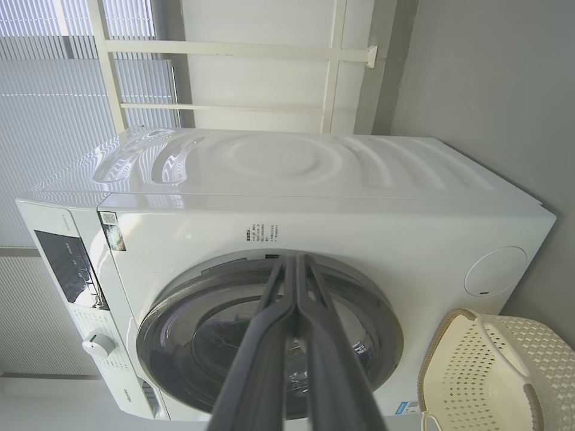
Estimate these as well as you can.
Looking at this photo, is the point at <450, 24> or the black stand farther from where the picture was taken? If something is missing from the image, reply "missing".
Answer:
missing
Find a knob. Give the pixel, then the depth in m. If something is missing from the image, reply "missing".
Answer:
<97, 345>, 0.49 m
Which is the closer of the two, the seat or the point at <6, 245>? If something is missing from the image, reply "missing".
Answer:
missing
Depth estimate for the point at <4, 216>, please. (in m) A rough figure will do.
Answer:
1.36
